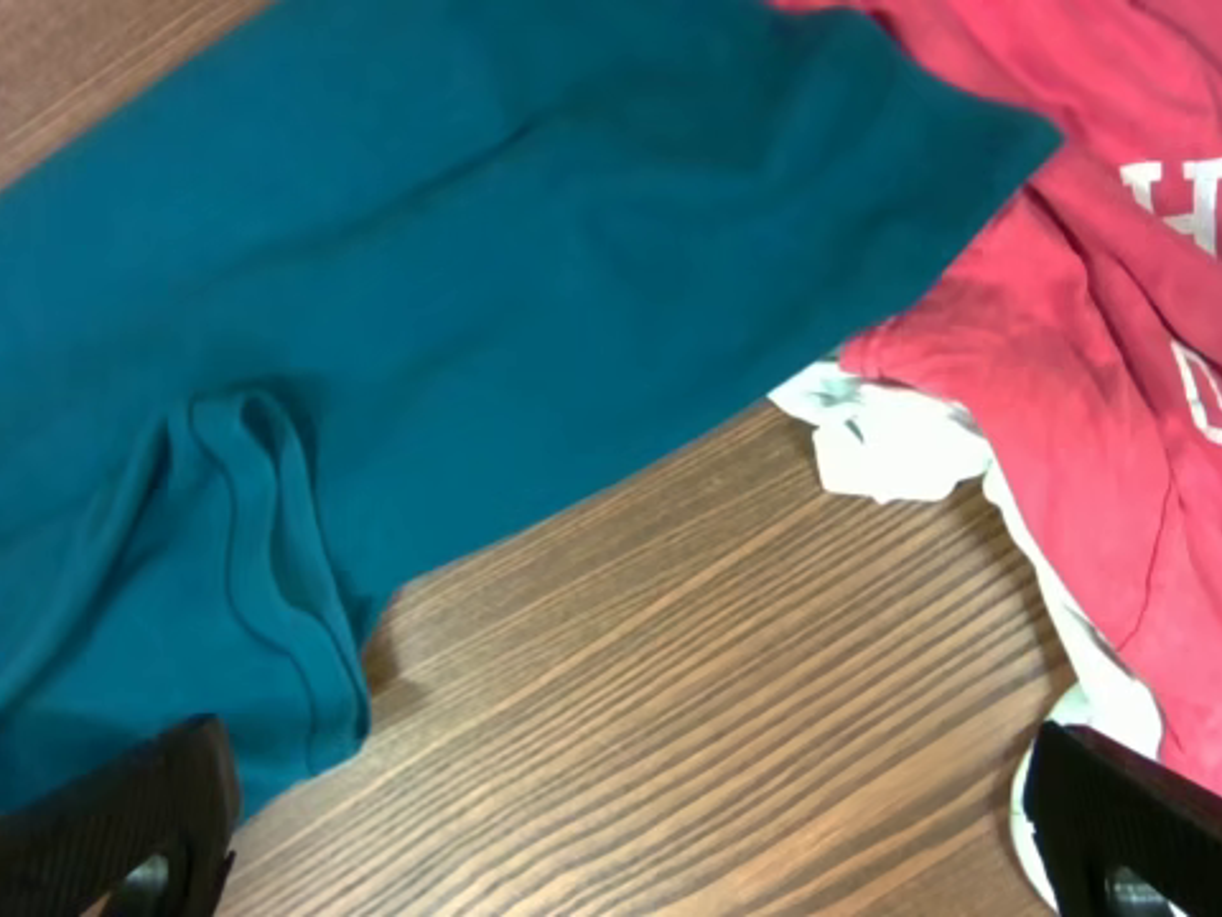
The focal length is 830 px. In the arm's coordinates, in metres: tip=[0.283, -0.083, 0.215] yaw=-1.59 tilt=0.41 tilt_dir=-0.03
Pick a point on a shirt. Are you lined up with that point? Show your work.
Shirt: at (355, 334)
Going straight down, the gripper lands at: (649, 535)
Error right in the picture ≈ -0.114 m
Error up in the picture ≈ 0.077 m
Picture right, in the arm's axes = (cos(yaw), sin(yaw)) = (cos(-1.59), sin(-1.59)) = (-0.019, -1.000)
Picture up, in the arm's axes = (-sin(yaw), cos(yaw)) = (1.000, -0.019)
Move = error right × picture right + error up × picture up = -0.114 × (-0.019, -1.000) + 0.077 × (1.000, -0.019) = (0.079, 0.113) m
New position = tip + move = (0.283, -0.083) + (0.079, 0.113) = (0.362, 0.030) m
Distance to move = √(0.079² + 0.113²) = 0.138 m
Lined up (within 0.02 m)? 0.138 ≥ 0.02, so no
